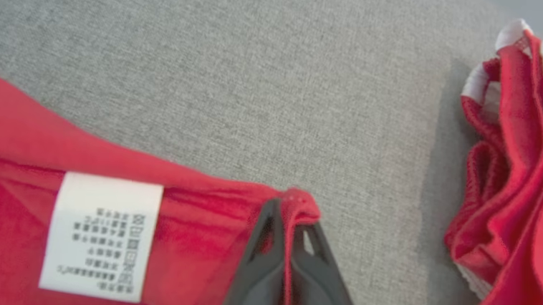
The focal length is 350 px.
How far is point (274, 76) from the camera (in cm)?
16.3
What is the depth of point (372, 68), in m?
0.187
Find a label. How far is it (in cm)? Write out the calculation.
Location: (102, 236)
Endpoints: (49, 227), (151, 246)
Apparent size = √((151 − 49)² + (246 − 227)²) = 104 px
Actual size ≈ 2.5 cm
Distance from the camera = focal length × actual size ÷ apparent size = 350 × 2.5 ÷ 104 = 8.4 cm
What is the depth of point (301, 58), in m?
0.172
